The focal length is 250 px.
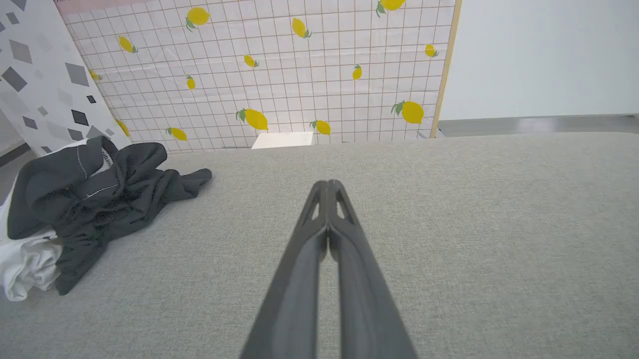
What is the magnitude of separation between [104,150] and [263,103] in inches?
25.14

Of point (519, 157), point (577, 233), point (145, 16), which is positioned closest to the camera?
point (577, 233)

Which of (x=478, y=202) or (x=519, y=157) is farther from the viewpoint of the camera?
(x=519, y=157)

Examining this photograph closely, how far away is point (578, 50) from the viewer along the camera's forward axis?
85.0 cm

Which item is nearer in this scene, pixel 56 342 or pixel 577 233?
pixel 56 342

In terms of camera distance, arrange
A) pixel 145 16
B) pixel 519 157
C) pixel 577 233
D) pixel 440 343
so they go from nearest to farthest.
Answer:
pixel 440 343
pixel 577 233
pixel 519 157
pixel 145 16

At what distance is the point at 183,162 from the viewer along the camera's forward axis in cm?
44.1

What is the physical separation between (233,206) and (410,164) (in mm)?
256

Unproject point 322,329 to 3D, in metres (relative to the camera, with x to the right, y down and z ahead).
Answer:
(0.004, 0.127, 0.195)

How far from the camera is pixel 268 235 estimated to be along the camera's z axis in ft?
0.904

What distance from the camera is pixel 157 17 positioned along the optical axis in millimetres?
726

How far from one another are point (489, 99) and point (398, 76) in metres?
0.473

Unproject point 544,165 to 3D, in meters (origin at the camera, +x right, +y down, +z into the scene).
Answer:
(0.325, -0.008, 0.343)

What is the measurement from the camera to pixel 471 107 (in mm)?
1003

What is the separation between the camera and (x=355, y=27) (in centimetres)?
72.2

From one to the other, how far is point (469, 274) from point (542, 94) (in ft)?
3.733

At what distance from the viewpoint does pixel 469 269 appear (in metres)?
0.223

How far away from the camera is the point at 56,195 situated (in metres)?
0.236

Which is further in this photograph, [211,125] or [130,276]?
[211,125]

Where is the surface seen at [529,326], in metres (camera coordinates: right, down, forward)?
(0.162, 0.120, 0.180)

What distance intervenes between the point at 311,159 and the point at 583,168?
0.396m

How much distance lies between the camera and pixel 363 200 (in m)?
0.308
